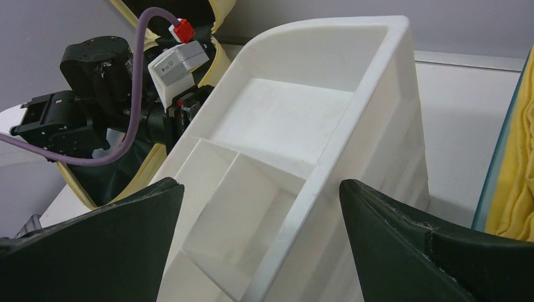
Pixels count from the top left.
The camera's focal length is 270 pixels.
Q: Swinging the camera left or right would put the yellow cloth at <511, 221> closer to the centre of view. Which is it?
Options: right | left
A: right
Q: Sorting detections by x descending, would the yellow cloth at <511, 221> come after or before an object sitting exactly at the image centre?
Options: before | after
A: before
